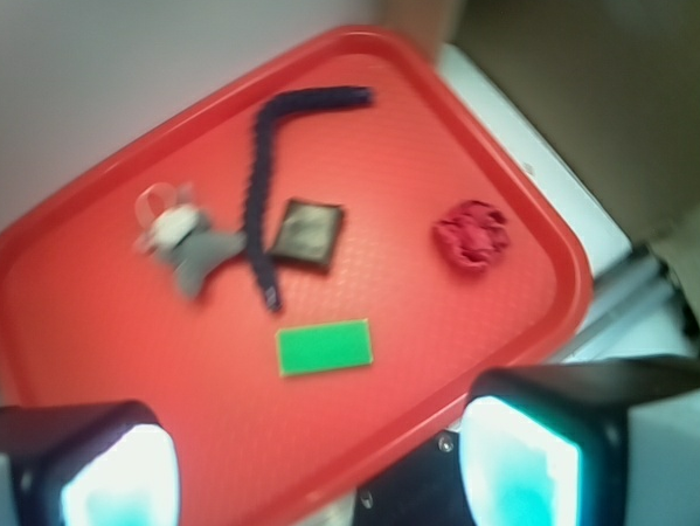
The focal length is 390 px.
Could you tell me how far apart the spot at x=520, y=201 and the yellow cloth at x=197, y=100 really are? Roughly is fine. not in the image
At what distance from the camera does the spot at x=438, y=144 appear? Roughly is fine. 12 inches
